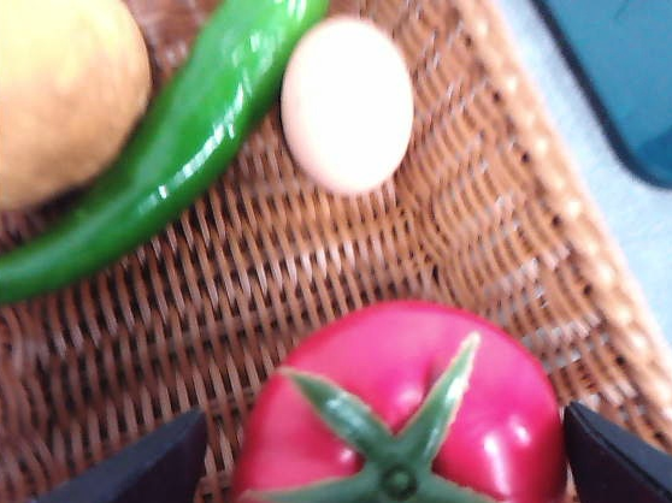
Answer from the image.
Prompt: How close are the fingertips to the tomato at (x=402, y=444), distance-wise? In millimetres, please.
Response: 14 mm

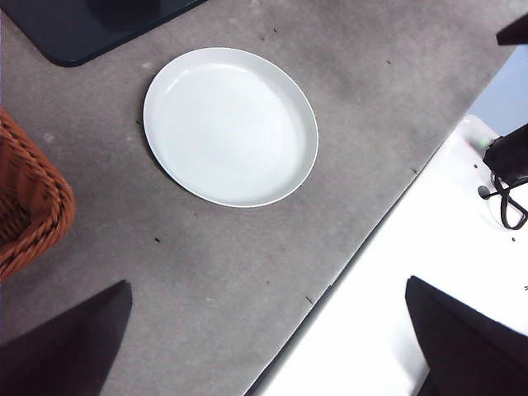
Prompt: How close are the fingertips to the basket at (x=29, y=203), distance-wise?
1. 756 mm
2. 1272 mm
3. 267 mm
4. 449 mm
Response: 3

